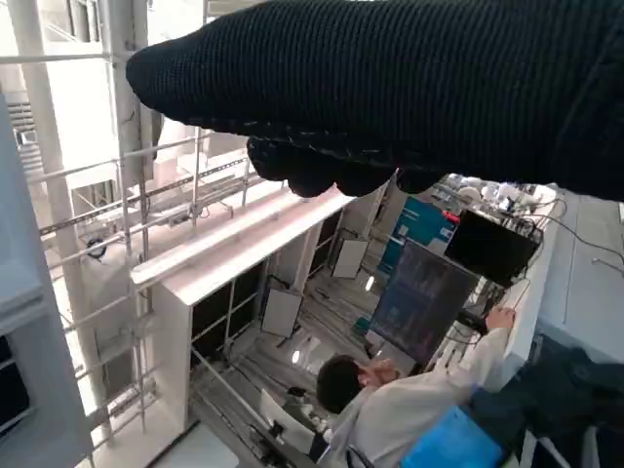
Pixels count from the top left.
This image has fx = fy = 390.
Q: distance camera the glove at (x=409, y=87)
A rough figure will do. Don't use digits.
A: sixty-one millimetres
